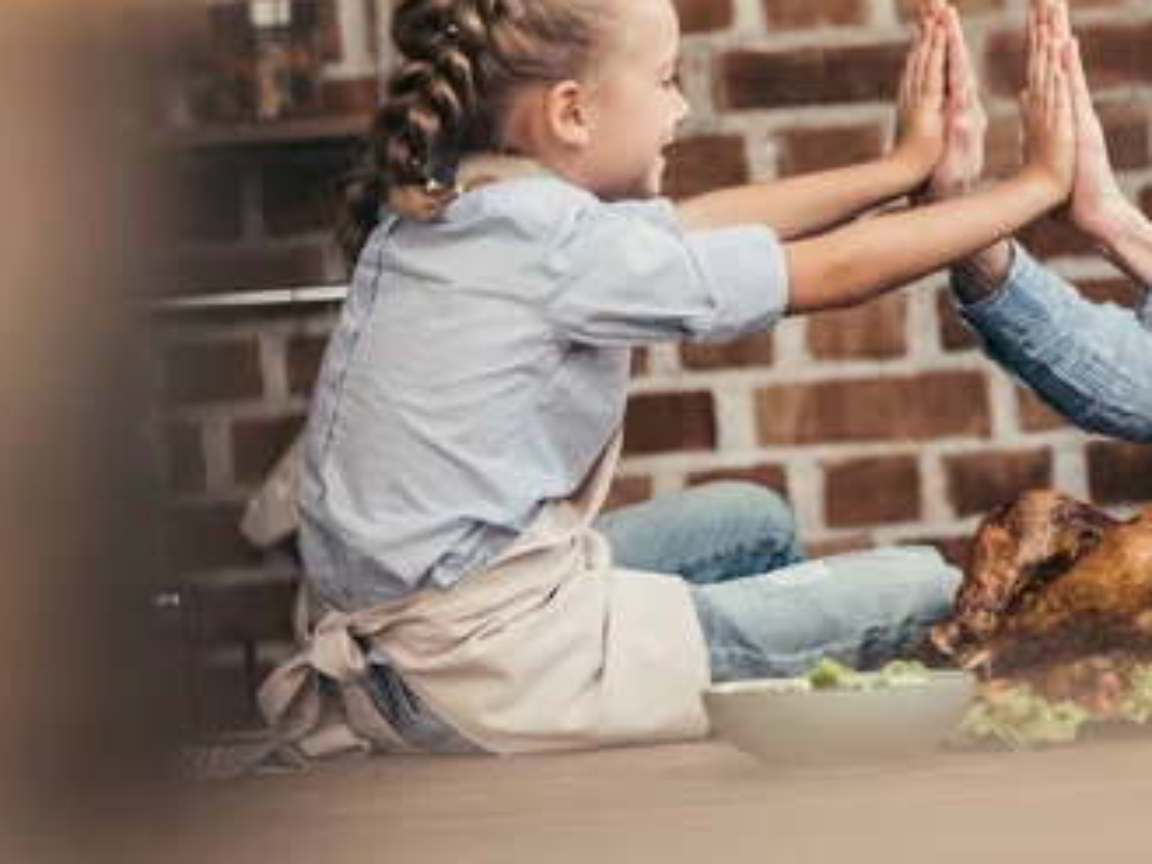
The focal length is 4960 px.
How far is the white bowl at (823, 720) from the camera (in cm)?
253.0
